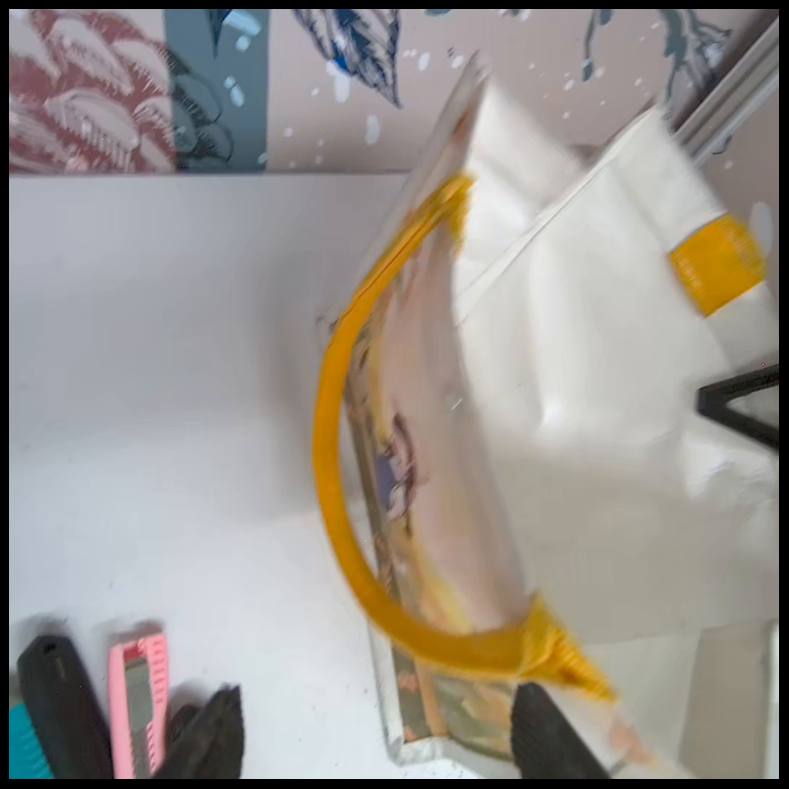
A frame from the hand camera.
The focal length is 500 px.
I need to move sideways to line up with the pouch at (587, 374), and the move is one hundred fourteen millimetres to the right.
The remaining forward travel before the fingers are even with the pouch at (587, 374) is one hundred eighty-two millimetres.
